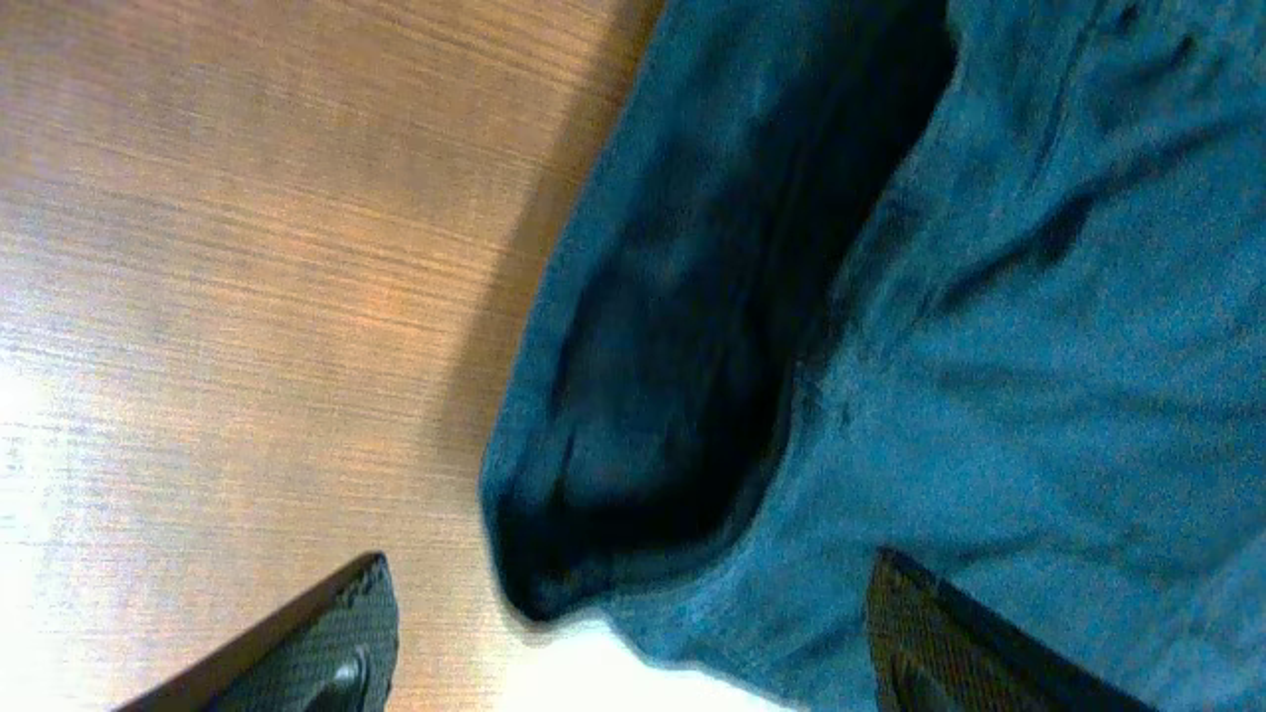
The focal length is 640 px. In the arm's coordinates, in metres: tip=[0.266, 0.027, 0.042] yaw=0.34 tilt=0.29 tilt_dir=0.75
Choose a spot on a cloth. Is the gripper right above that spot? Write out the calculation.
Cloth: pixel (895, 337)
Where the gripper would land: (567, 429)
Gap right in the image ≈ 0.080 m
Gap up in the image ≈ 0.017 m
Image right, in the arm's axes = (cos(yaw), sin(yaw)) = (cos(0.34), sin(0.34)) = (0.943, 0.333)
Image up, in the arm's axes = (-sin(yaw), cos(yaw)) = (-0.333, 0.943)
Move = gap right × image right + gap up × image up = 0.080 × (0.943, 0.333) + 0.017 × (-0.333, 0.943) = (0.070, 0.043) m
New position = tip + move = (0.266, 0.027) + (0.070, 0.043) = (0.336, 0.070) m
Length of the move = √(0.070² + 0.043²) = 0.082 m
Lined up (within 0.02 m)? 0.082 ≥ 0.02, so no
